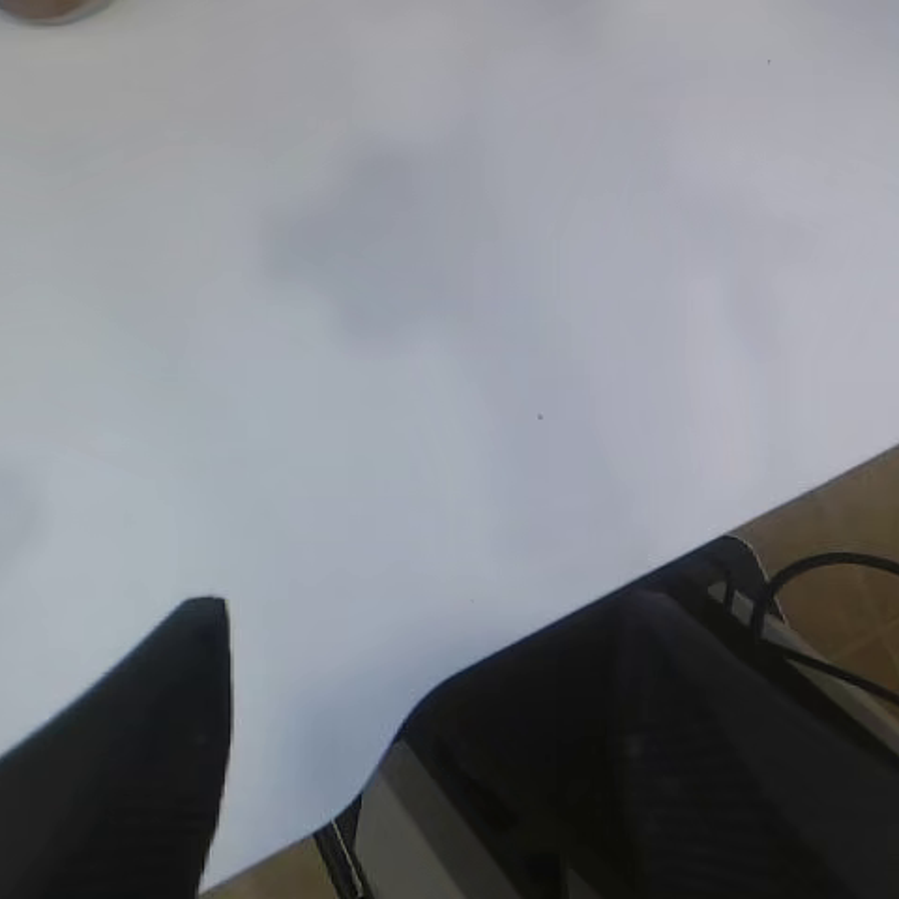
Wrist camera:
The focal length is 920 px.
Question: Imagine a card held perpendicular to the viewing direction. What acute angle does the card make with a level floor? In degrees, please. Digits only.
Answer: 14

